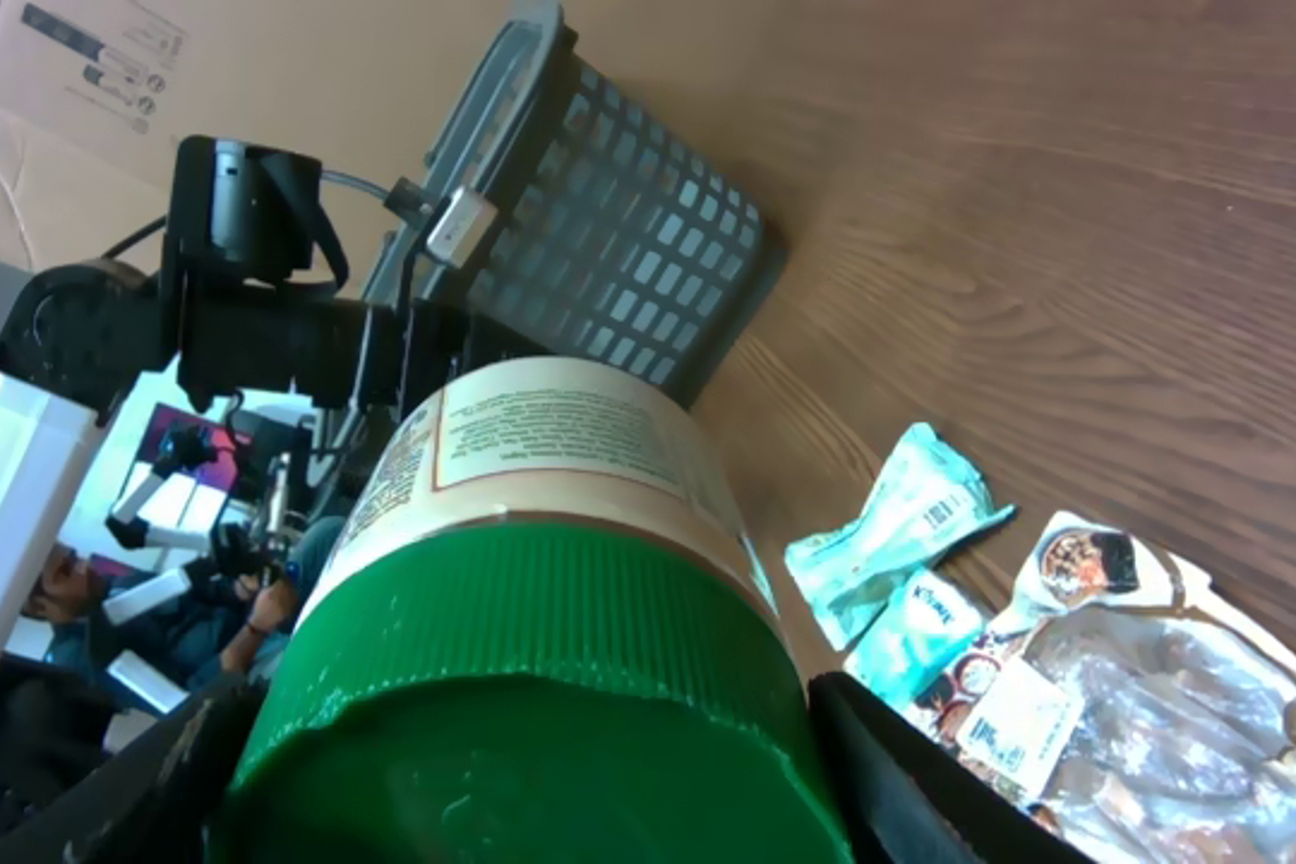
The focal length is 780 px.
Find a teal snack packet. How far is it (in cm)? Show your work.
Location: (930, 507)
Edge pixels: (815, 614), (968, 464)
Apparent span = sqrt((968 - 815)^2 + (614 - 464)^2) = 214 px
Physical span ≈ 12.0 cm
Depth = focal length * physical span / apparent span = 780 * 12.0 / 214 = 43.7 cm
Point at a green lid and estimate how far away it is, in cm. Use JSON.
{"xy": [534, 709], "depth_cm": 6.7}
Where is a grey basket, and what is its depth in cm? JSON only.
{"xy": [625, 265], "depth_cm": 62.1}
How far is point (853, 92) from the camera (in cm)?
69.9
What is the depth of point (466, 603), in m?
0.074
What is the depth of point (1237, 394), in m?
0.343
